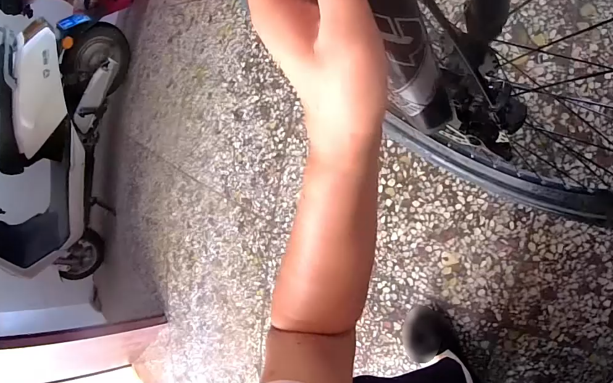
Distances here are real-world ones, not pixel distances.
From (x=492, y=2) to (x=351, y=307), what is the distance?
265 mm

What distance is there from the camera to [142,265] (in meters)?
1.651

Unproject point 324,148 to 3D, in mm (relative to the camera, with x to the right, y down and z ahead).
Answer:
(9, -22, 195)

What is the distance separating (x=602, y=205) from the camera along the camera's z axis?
0.356 meters

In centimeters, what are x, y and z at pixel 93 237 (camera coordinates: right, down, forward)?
(-128.4, 29.4, 198.8)

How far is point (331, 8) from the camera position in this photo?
0.444ft

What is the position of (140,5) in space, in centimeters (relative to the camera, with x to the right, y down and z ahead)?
(-92.0, -88.8, 166.9)

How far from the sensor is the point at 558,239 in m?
0.504

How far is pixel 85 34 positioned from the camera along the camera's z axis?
4.954 ft

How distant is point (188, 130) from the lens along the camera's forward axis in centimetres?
125.7

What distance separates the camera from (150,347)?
1.727 meters

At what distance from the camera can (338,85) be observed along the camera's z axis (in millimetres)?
160

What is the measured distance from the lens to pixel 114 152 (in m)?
1.851
